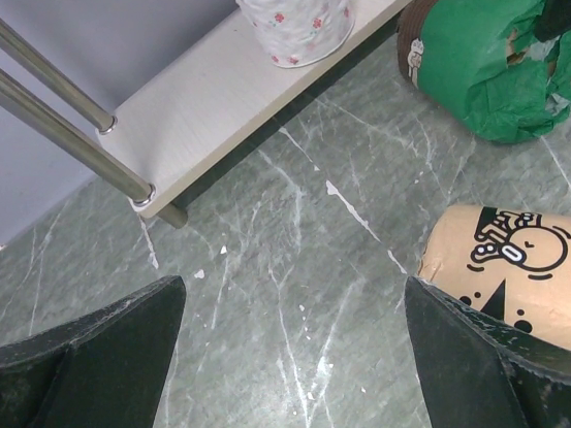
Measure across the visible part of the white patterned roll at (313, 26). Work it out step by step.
True size ≈ 10.9 cm
Opposite edges: (253, 26), (352, 26)
Size in pixels = 352 - 253 = 99 px
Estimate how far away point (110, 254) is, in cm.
52.9
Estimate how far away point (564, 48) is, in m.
0.33
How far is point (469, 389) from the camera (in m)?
0.10
